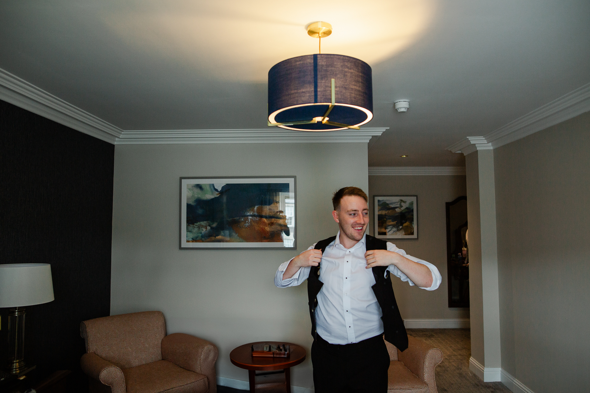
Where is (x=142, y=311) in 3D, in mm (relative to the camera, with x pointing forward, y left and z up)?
(4020, 1575, -1182)

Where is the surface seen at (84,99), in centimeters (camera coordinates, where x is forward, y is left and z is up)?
(301, 162, 75)

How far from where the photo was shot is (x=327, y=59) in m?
1.69

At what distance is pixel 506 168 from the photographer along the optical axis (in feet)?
13.3

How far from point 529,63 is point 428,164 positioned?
4027 millimetres

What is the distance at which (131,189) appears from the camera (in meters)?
4.09

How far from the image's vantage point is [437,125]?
3.76 m

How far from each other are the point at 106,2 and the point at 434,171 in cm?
584

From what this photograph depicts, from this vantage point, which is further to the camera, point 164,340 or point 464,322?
point 464,322

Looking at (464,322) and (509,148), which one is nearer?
(509,148)

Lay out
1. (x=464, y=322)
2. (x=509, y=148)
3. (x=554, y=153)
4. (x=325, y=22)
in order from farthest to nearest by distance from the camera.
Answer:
(x=464, y=322) → (x=509, y=148) → (x=554, y=153) → (x=325, y=22)

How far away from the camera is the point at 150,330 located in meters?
3.64

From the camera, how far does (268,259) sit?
3971 mm

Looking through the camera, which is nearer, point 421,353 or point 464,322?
point 421,353

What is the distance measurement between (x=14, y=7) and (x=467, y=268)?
654cm

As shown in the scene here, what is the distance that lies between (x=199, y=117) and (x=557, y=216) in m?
3.16

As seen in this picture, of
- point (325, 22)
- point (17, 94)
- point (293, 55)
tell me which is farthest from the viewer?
point (17, 94)

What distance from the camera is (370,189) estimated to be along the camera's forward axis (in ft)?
21.9

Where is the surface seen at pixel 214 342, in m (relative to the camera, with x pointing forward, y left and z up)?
(3.99, 0.83, -1.49)

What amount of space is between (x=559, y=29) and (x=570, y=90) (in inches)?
42.9

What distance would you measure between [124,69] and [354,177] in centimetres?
236

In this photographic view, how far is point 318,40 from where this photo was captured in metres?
2.11

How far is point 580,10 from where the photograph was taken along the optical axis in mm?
1762
